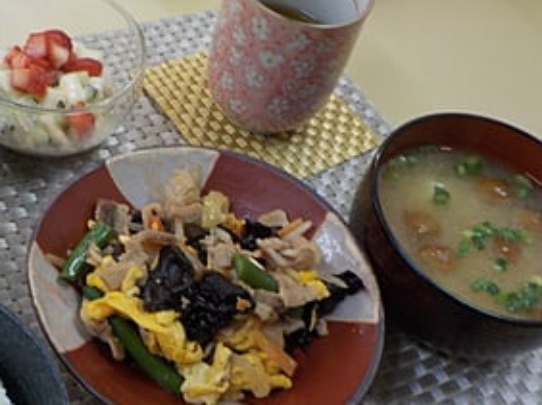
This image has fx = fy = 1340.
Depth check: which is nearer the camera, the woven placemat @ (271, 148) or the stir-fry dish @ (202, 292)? The stir-fry dish
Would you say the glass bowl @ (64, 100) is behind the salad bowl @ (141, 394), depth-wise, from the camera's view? Yes
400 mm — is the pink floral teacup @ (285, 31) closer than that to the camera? No
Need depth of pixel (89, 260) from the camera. 60.2 cm
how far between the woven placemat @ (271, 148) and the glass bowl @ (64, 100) 12.4 cm
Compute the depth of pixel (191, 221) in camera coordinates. 63.0 cm
